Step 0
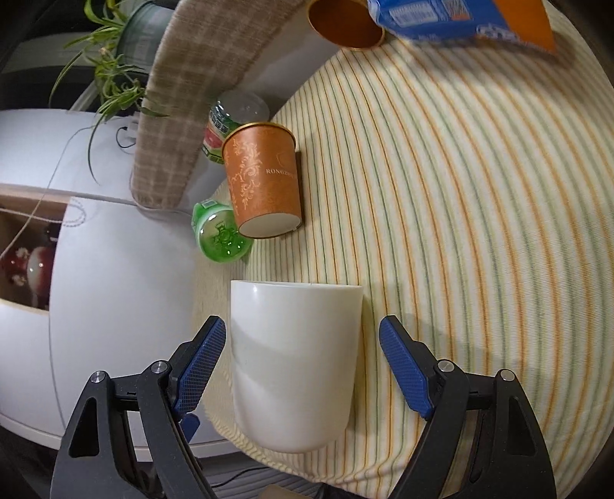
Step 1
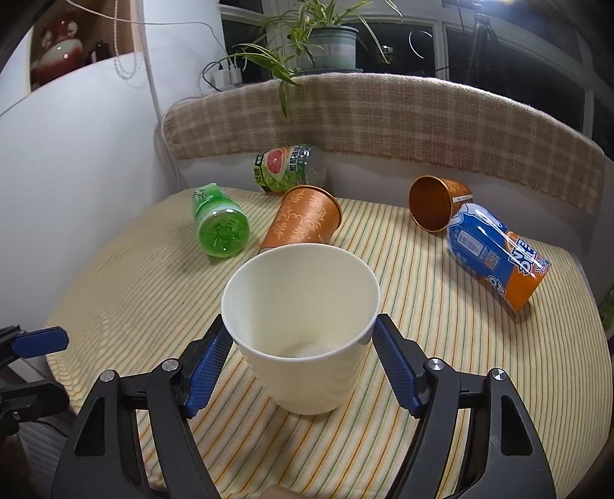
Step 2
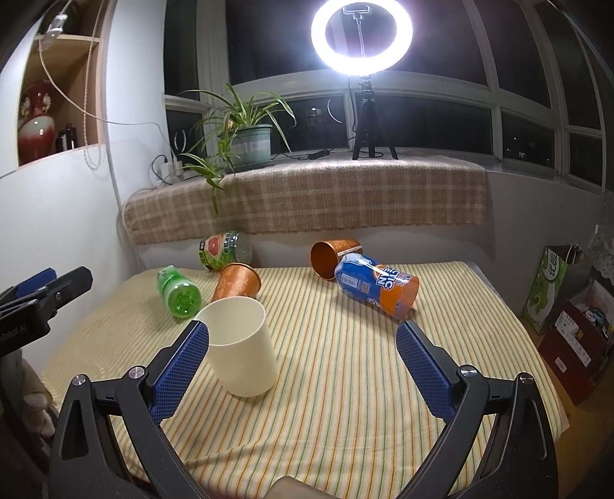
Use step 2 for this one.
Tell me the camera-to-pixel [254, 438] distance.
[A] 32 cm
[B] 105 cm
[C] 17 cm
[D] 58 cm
C
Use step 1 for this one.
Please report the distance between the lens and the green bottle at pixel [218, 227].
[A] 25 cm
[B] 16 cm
A
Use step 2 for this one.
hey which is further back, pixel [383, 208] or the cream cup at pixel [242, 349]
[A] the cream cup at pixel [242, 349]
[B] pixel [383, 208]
B
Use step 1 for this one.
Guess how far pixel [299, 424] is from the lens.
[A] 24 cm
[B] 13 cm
B
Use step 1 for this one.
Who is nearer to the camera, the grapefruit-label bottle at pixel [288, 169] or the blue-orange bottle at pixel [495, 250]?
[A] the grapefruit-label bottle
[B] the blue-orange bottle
B
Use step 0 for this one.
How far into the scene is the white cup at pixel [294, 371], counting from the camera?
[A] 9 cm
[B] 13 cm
A
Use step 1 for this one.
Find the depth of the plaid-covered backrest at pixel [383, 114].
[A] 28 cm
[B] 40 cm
A
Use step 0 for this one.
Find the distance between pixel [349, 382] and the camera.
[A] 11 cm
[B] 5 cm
A
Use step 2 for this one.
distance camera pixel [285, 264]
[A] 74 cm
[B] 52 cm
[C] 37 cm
B
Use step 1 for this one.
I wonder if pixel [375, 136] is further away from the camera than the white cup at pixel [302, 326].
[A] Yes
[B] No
A
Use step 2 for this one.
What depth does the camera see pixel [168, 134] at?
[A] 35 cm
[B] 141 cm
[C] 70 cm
C
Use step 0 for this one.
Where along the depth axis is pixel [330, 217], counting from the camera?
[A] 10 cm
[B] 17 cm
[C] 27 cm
B
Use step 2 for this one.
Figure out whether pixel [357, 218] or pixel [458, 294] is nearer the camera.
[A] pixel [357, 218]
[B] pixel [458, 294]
B
